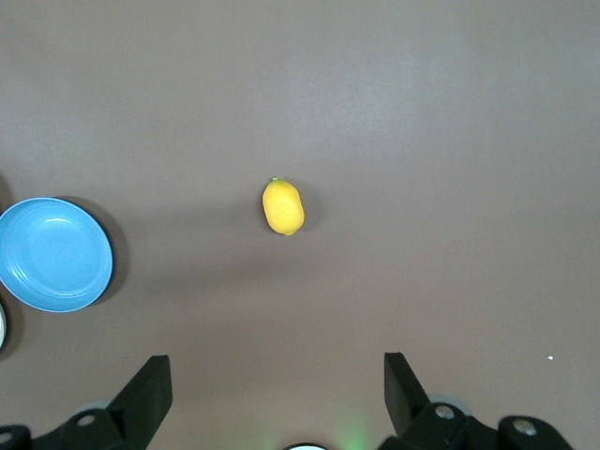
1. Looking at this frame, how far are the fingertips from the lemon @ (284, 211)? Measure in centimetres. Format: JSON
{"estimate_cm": 39.4}
